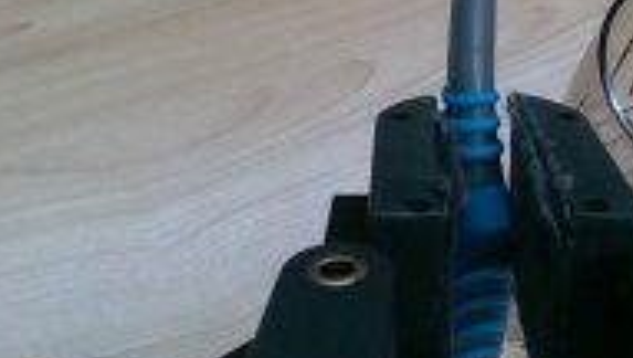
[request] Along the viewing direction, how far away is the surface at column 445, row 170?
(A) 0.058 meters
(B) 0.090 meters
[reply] (B) 0.090 meters
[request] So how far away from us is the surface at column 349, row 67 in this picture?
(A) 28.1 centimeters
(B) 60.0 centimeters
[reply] (A) 28.1 centimeters
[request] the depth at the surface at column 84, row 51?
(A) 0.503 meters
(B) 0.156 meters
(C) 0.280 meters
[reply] (C) 0.280 meters
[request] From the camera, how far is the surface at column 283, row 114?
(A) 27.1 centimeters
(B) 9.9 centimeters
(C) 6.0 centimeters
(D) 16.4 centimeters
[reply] (A) 27.1 centimeters
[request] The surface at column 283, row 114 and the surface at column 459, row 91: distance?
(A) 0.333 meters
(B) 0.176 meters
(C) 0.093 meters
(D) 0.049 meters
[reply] (B) 0.176 meters
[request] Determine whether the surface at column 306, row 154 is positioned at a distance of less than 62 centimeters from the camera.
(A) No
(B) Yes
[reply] (B) Yes
